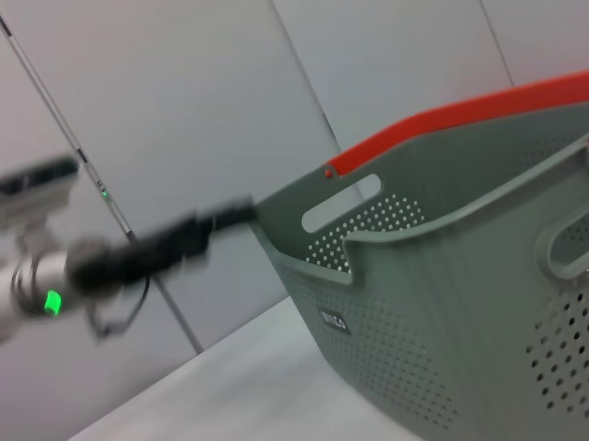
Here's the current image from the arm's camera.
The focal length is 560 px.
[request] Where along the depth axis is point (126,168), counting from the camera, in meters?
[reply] It's 0.828 m away.
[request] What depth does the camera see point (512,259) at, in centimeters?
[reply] Approximately 32.0 cm.
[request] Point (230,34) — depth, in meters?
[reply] I'd say 0.868 m.
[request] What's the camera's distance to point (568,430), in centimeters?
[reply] Approximately 35.9 cm.
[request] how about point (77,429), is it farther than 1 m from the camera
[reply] No.
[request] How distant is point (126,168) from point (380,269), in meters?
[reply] About 0.572 m apart.
